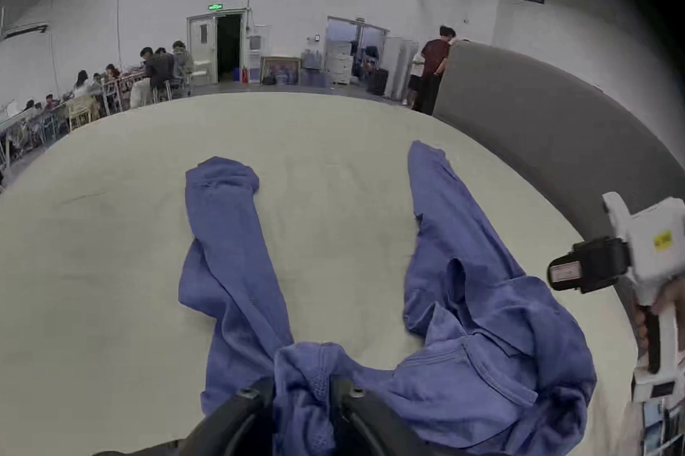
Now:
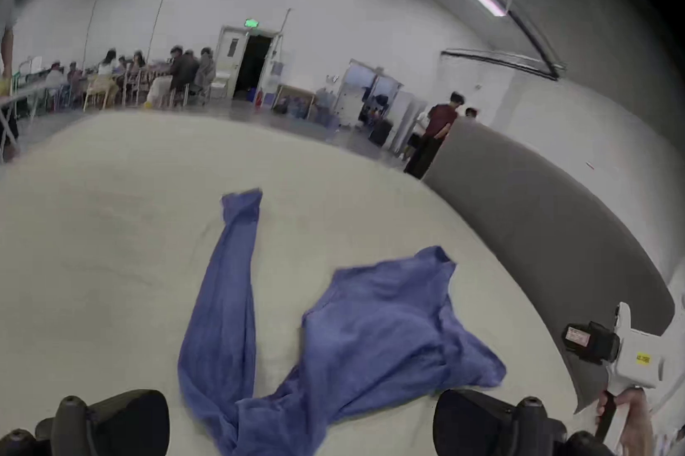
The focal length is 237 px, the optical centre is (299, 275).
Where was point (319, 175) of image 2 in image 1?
[310, 119]
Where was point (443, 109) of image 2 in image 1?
[435, 44]
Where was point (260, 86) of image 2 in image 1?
[242, 64]
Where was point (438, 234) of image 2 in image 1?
[463, 162]
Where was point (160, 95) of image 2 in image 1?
[143, 97]
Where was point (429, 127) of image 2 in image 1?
[426, 66]
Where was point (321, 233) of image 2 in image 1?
[316, 173]
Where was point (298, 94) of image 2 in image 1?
[282, 62]
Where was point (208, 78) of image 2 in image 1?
[187, 69]
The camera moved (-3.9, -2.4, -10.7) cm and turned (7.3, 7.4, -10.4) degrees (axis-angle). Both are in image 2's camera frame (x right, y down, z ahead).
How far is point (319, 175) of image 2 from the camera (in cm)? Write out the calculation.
In image 1: (310, 119)
Lens distortion: too large to triangulate
Depth by eye ≈ 72.2 cm
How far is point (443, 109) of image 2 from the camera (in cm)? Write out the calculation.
In image 1: (435, 44)
Lens distortion: too large to triangulate
Depth by eye ≈ 243.0 cm
